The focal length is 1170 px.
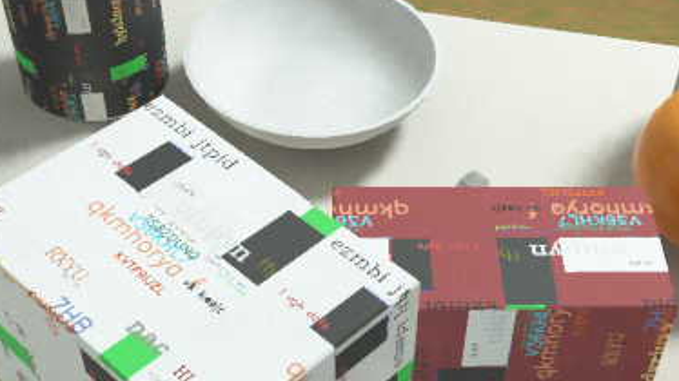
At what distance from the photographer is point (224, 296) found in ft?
0.885

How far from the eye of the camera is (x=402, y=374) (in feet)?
0.966

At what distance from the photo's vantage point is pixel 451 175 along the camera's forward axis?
0.578 meters

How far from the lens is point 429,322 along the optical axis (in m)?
0.422

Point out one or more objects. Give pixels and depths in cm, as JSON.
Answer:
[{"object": "bowl", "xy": [313, 60], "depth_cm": 63.4}]

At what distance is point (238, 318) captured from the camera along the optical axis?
265mm
